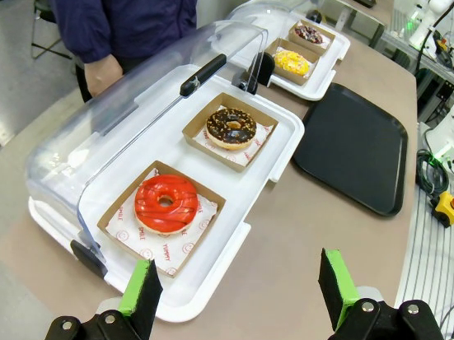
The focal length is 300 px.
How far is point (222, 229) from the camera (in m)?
0.443
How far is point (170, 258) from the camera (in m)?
0.405
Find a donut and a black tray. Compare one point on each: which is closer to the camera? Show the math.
Donut: at (166, 201), depth ~ 43.2 cm
Black tray: at (353, 146), depth ~ 61.8 cm
Depths: 43.2 < 61.8
Answer: donut
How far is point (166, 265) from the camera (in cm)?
39.7
